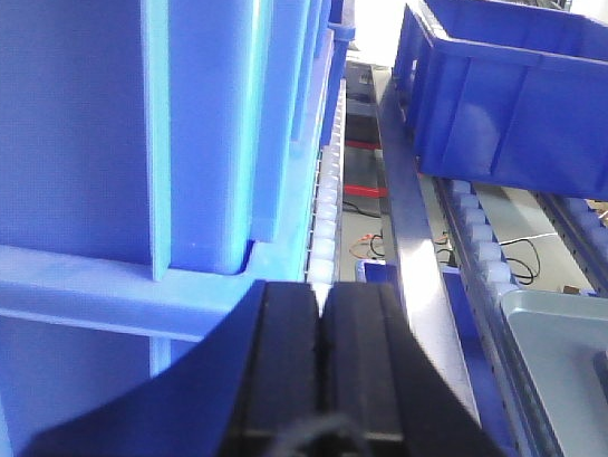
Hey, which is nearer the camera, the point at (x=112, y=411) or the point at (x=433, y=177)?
the point at (x=112, y=411)
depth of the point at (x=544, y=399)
37.5 cm
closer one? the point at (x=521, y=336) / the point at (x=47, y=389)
the point at (x=47, y=389)
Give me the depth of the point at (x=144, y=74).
17.1 cm
